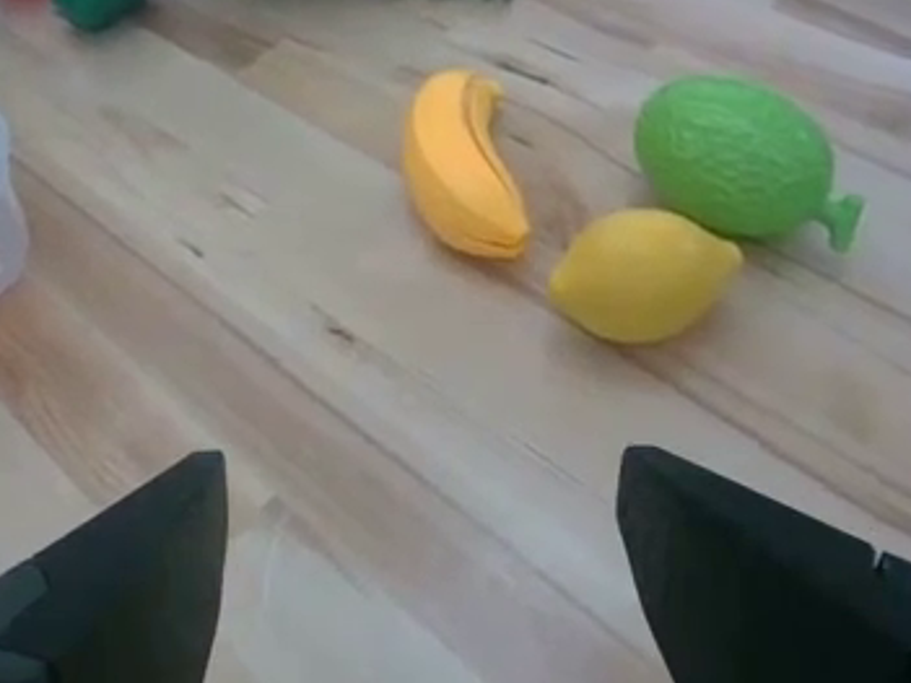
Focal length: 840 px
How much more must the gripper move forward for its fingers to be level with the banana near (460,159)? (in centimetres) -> 21.3 centimetres.
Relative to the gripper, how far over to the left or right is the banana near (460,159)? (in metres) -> Right: 0.030 metres.
